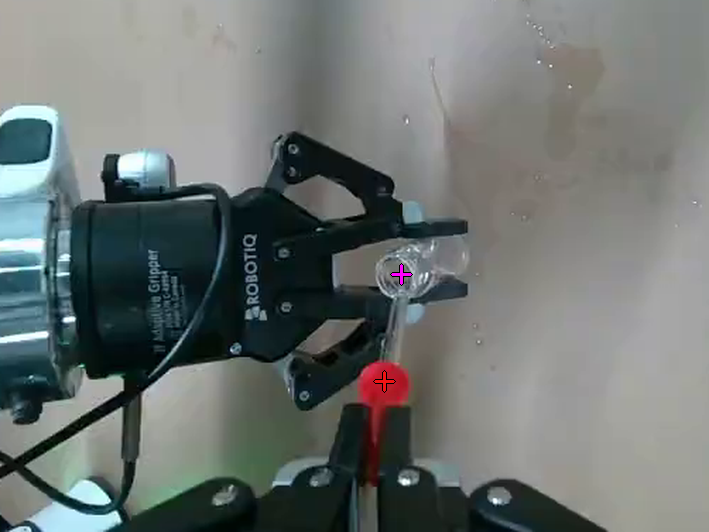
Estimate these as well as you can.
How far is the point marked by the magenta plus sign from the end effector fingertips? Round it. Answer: Roughly 11 cm.
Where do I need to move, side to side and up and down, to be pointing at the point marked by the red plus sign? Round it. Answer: 0 cm right, 1 cm up.
